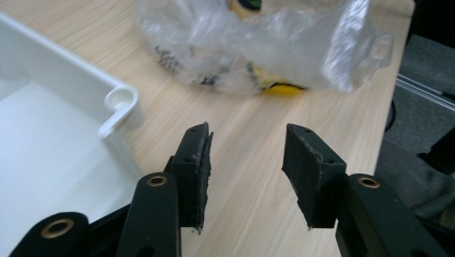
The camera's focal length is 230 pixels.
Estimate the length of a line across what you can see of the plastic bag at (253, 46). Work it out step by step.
Real span ≈ 27.0 cm
Edges: (148, 46), (391, 46)
Span in the image = 391 − 148 = 243 px
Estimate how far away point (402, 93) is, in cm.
112.7
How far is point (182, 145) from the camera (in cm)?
8.7
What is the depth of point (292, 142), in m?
0.099
